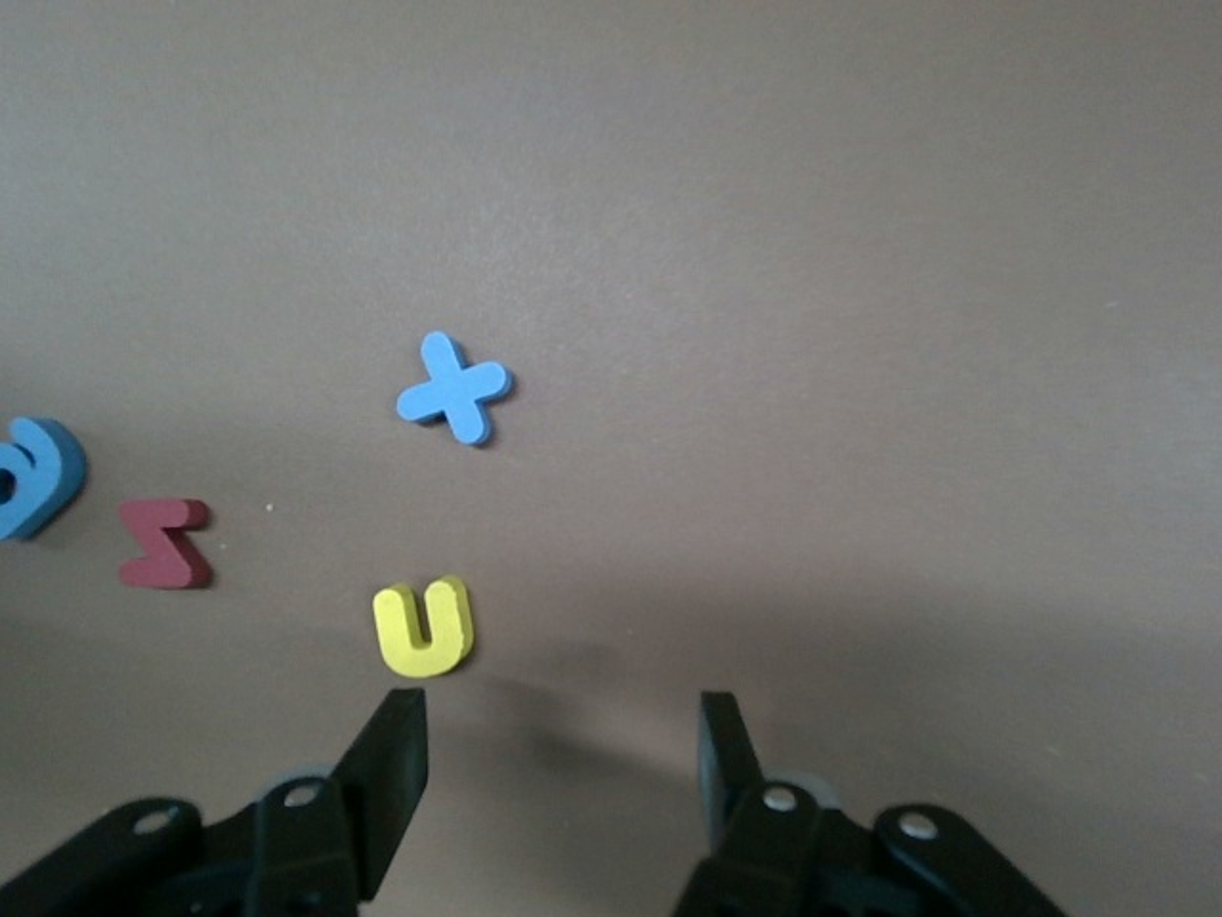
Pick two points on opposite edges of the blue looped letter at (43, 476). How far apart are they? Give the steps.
Actual size ≈ 3.2 cm
Opposite edges: (43, 419), (43, 528)
Size in the image = 528 - 419 = 109 px
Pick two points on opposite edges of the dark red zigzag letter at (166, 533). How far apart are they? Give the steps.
Actual size ≈ 2.5 cm
Opposite edges: (166, 499), (166, 589)
Size in the image = 589 - 499 = 90 px
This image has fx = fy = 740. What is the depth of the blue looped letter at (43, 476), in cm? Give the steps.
Depth = focal length · actual size / size in the image = 740 · 3.2 / 109 = 21.7 cm
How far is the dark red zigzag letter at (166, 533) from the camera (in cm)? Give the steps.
Depth = focal length · actual size / size in the image = 740 · 2.5 / 90 = 20.6 cm
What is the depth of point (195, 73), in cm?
20.6
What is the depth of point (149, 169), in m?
0.208
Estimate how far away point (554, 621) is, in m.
0.196
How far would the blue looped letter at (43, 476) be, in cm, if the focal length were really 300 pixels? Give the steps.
Depth = focal length · actual size / size in the image = 300 · 3.2 / 109 = 8.8 cm
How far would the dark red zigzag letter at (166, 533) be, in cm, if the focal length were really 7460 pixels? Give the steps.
Depth = focal length · actual size / size in the image = 7460 · 2.5 / 90 = 207.2 cm
